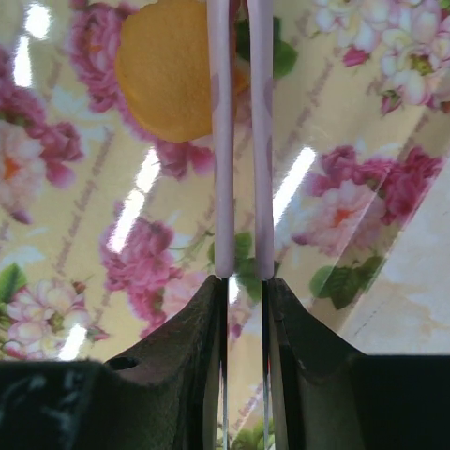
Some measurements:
From the camera's view, the hand is located, with respect to the orange snack at (164, 52), on the right.
Left/right direction to push the orange snack at (164, 52) to the floral tray at (35, 203): left.
For the floral tray at (35, 203) versus the orange snack at (164, 52) in the camera frame, the vertical direction is down.
